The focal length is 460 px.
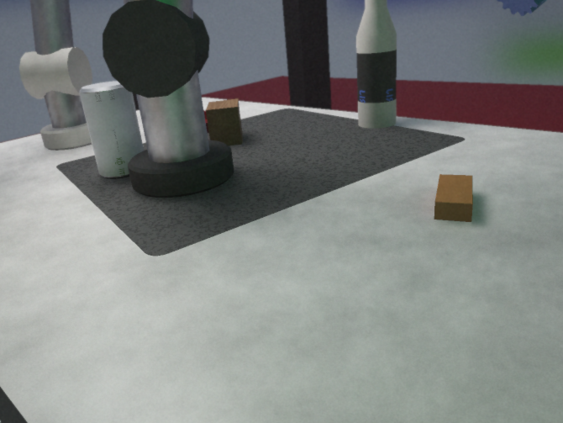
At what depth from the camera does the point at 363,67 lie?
70.5cm

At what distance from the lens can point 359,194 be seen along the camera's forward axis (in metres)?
0.49

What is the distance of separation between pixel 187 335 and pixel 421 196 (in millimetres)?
285

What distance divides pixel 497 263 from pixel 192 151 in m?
0.34

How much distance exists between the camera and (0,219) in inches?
20.35

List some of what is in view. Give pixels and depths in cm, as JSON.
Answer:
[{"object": "bottle", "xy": [376, 56], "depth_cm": 68.8}, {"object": "block", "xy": [454, 198], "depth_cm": 42.0}, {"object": "can", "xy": [112, 127], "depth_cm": 58.3}]

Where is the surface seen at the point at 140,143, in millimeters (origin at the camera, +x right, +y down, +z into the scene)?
(-194, -94, 622)

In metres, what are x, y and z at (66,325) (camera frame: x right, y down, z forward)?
(-0.151, 0.080, 0.320)

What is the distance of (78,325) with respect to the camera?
1.050ft

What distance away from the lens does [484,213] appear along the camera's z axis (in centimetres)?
42.8

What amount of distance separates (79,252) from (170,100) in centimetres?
19.6

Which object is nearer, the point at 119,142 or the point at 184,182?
the point at 184,182

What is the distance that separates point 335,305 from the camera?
0.32m

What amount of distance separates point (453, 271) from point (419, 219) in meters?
0.09

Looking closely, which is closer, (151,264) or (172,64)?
(151,264)

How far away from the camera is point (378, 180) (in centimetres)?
52.6

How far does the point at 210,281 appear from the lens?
0.36m
